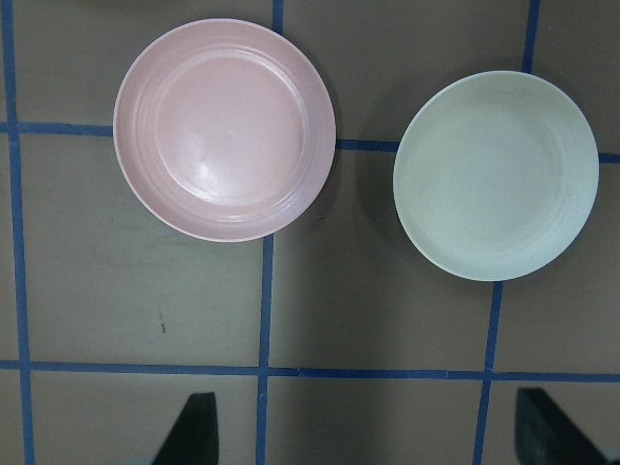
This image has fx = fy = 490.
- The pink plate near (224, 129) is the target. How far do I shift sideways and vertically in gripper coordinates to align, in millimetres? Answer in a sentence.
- It's 110 mm to the left and 117 mm up in the gripper's frame.
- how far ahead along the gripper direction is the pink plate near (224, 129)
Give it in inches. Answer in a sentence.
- The along-axis distance from the fingertips to the pink plate near (224, 129) works out to 12.8 in.
